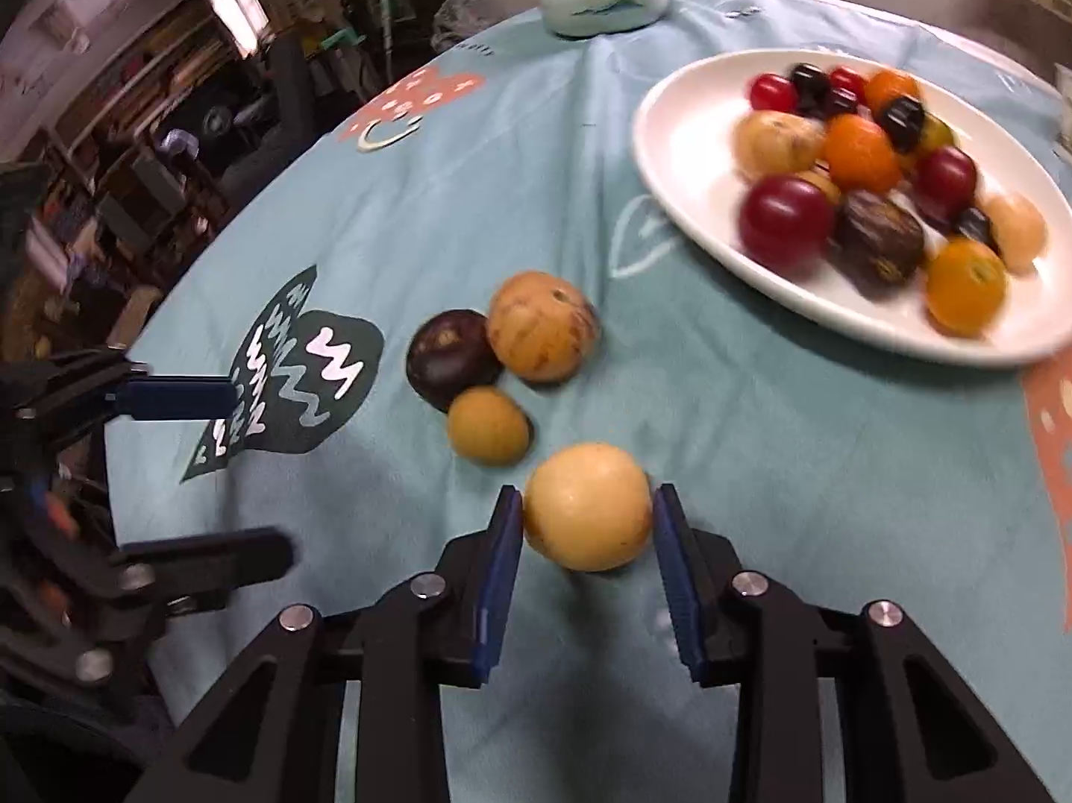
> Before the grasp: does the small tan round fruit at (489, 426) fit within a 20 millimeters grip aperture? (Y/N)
N
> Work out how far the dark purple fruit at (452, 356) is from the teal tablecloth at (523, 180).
Roughly 134 millimeters in a straight line.
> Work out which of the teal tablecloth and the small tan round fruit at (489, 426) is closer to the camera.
Pretty sure it's the small tan round fruit.
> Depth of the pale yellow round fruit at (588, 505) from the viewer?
It's 118 millimeters away.
